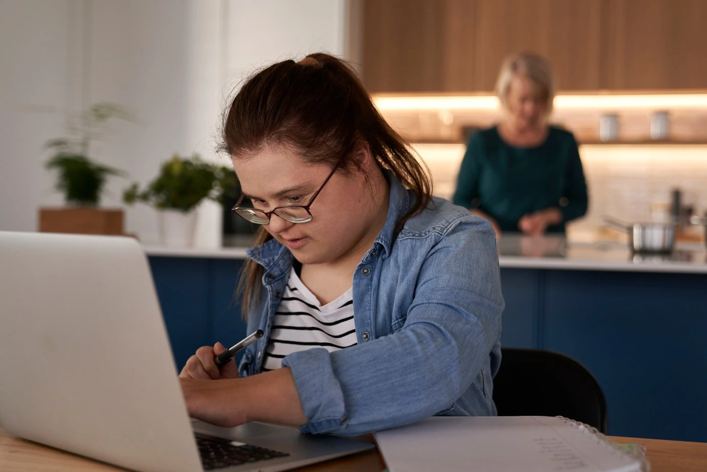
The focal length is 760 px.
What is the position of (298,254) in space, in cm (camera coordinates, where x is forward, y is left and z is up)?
(110, 8, -3)

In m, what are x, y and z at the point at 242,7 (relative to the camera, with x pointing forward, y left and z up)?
(4.61, 0.67, 1.38)

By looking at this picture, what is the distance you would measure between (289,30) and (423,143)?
1.09 metres

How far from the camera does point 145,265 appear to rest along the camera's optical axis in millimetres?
609

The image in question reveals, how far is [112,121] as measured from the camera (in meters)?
4.78

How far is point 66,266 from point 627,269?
1.93 m

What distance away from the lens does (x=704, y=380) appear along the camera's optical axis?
2266 millimetres

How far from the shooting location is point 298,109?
1.04m

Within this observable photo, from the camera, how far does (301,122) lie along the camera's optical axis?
40.6 inches

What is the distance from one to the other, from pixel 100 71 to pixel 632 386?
3.78 meters

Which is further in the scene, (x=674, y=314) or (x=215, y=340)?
(x=215, y=340)

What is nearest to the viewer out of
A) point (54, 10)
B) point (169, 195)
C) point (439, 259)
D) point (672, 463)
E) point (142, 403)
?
point (142, 403)

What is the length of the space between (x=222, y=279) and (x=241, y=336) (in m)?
0.22

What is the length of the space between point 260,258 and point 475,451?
621mm

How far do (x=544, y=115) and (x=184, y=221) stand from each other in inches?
58.8

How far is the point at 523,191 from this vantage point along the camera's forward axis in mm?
3262

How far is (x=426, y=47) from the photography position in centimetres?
471

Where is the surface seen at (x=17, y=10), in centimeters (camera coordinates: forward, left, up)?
(421, 185, 124)

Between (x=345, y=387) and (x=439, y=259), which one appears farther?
(x=439, y=259)

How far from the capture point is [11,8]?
4164 millimetres

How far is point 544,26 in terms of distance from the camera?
4.51 m

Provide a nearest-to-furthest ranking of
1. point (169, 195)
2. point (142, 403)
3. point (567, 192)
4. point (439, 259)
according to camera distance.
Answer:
point (142, 403), point (439, 259), point (169, 195), point (567, 192)

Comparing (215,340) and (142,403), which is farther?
(215,340)
